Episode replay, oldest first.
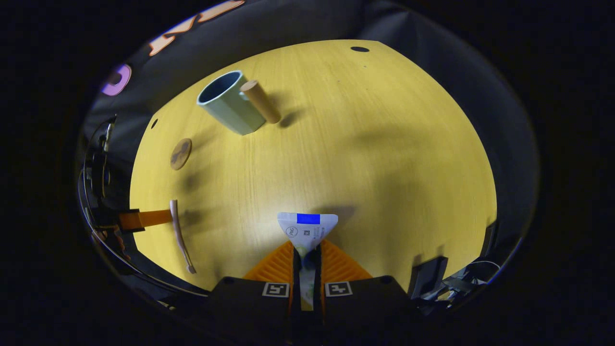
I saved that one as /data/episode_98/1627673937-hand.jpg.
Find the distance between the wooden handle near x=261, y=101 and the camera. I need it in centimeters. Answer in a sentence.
I'd say 15.5 cm.
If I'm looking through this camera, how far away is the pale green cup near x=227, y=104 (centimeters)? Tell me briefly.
15.7 cm.
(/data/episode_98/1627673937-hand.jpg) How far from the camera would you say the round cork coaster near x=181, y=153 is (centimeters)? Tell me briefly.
Maybe 26.3 cm.
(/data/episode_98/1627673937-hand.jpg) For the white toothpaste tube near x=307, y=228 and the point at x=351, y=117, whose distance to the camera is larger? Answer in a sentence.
That's the point at x=351, y=117.
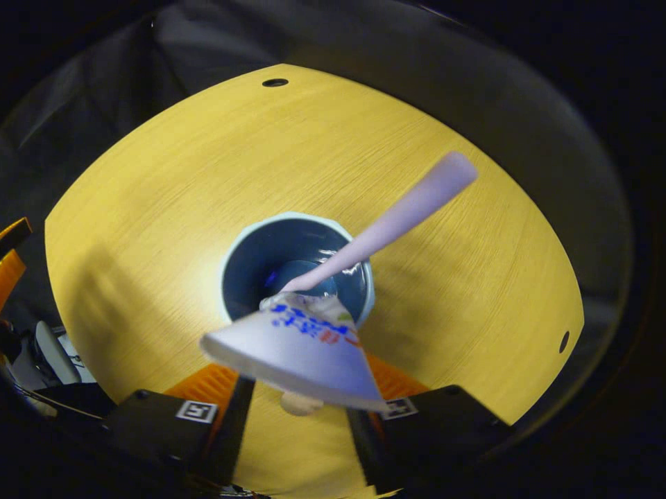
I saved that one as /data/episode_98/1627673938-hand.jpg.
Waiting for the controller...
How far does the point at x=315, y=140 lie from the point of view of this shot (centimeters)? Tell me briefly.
31.1 cm or so.
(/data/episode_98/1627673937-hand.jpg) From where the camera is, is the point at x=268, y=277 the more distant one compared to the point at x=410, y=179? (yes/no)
no
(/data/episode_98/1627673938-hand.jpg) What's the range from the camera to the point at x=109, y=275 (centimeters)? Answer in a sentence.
The point at x=109, y=275 sits about 20.1 cm away.
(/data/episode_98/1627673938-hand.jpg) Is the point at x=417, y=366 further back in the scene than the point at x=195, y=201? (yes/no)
no
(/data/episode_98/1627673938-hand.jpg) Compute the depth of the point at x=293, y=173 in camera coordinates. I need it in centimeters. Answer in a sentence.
It's roughly 28.4 cm from the lens.
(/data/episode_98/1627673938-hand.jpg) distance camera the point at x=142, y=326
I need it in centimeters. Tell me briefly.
19.0 cm.
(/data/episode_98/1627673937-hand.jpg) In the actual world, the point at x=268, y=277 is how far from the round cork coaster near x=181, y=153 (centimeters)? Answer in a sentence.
The distance is about 35.3 cm.
